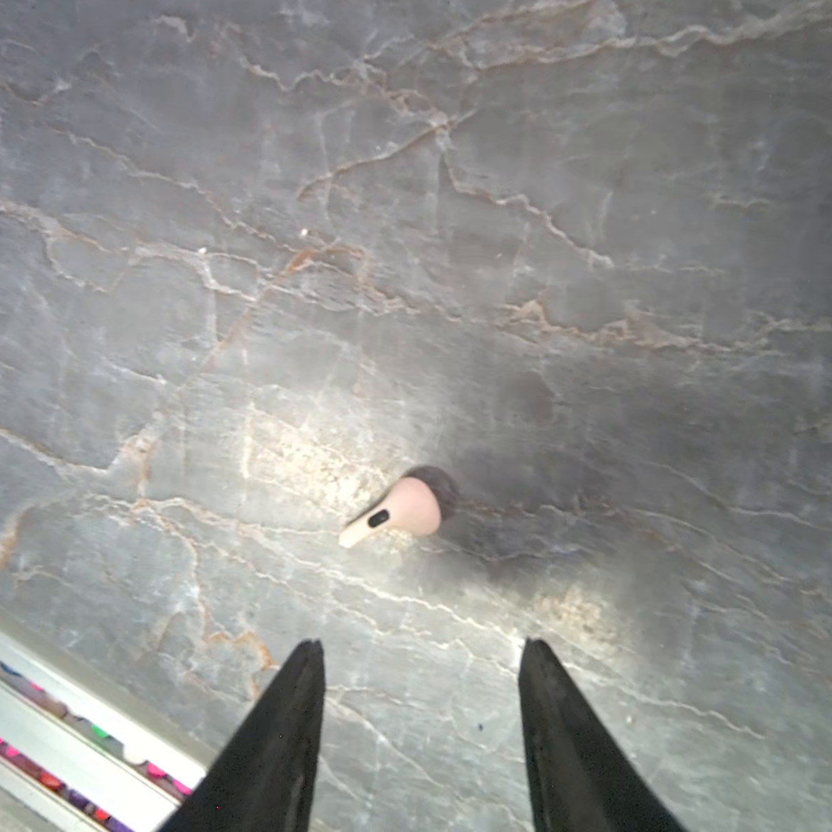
Measured from the fingertips, the loose pink earbud seen at column 401, row 514 is 4.8 centimetres away.
